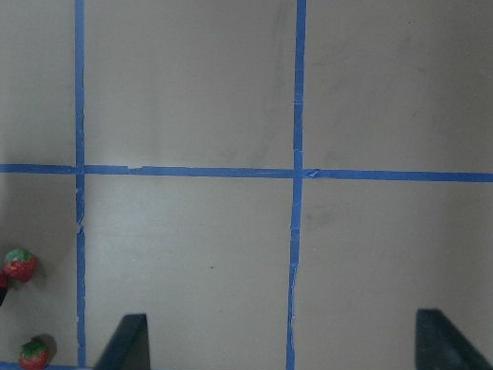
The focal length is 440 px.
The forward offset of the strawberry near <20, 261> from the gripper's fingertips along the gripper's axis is 30.8 cm.
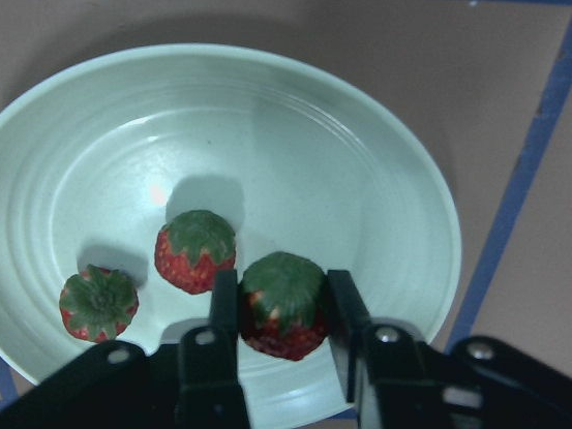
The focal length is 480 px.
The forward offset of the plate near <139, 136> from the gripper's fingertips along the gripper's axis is 2.4 cm.
